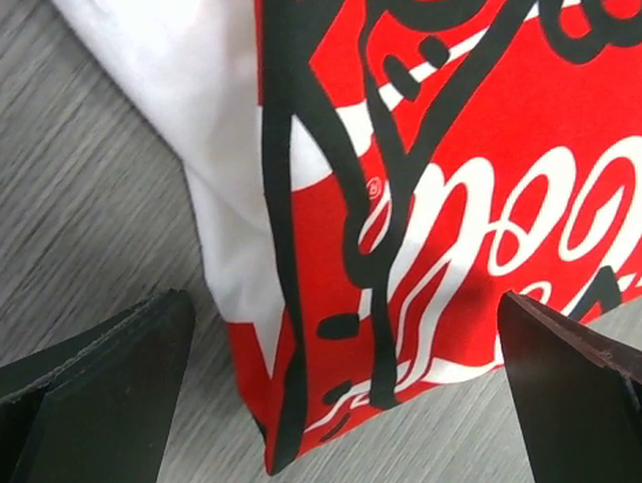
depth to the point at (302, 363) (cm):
12.5
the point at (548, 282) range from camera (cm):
15.6
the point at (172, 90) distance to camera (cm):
12.4
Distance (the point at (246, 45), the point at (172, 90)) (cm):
2.0
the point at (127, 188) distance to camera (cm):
14.7
